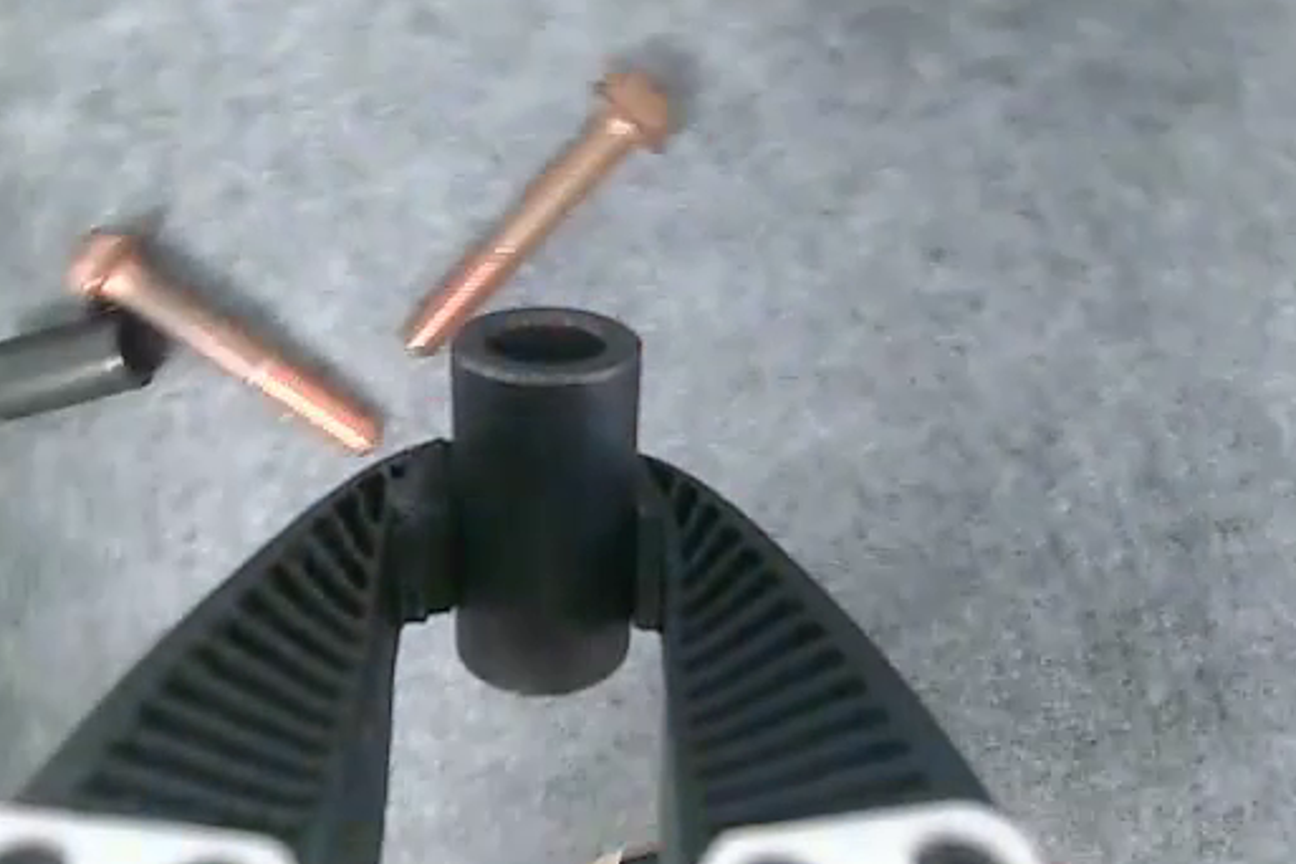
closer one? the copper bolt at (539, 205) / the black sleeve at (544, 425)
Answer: The black sleeve.
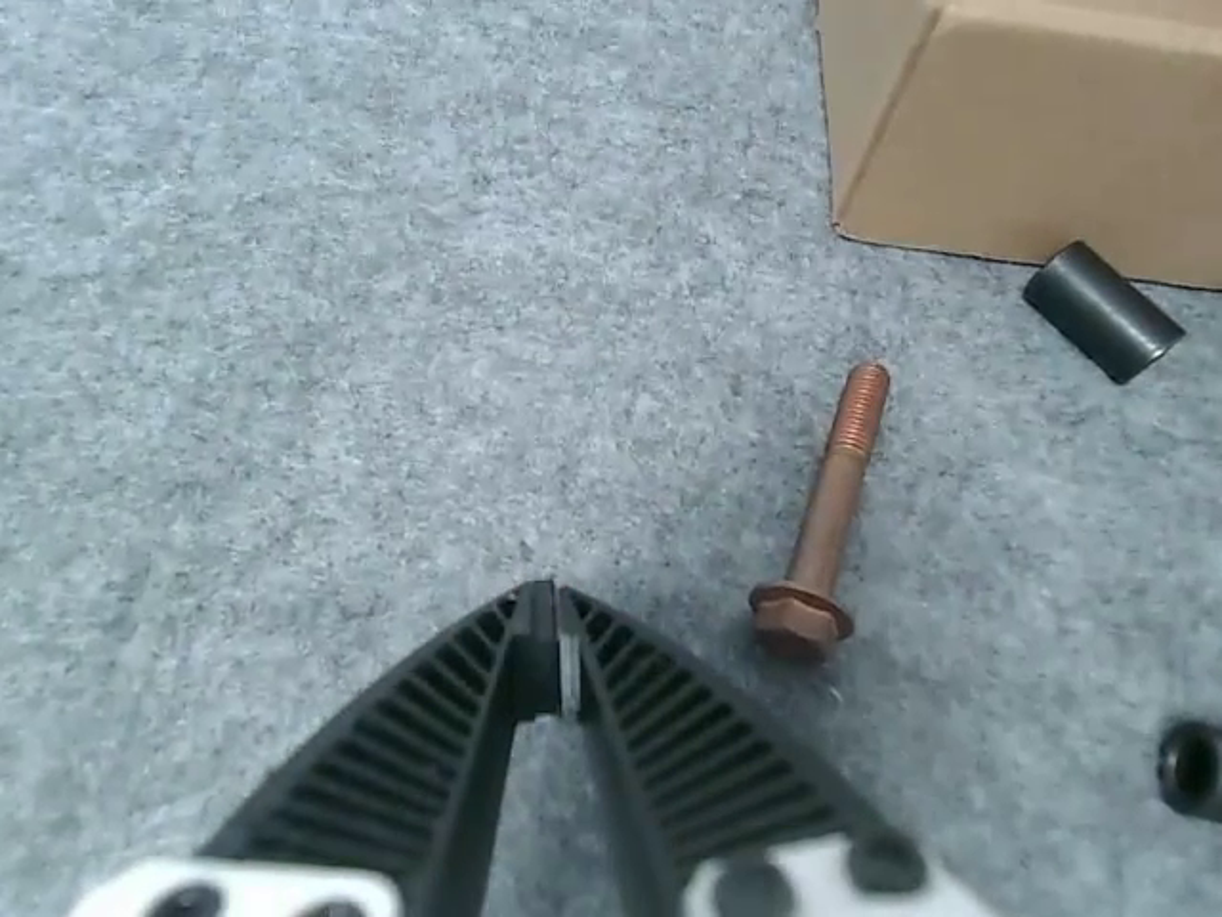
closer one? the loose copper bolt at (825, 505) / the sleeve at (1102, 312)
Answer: The loose copper bolt.
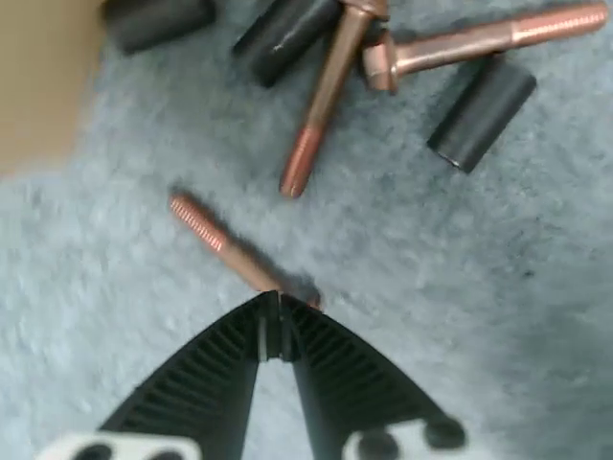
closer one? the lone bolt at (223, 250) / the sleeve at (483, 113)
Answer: The sleeve.
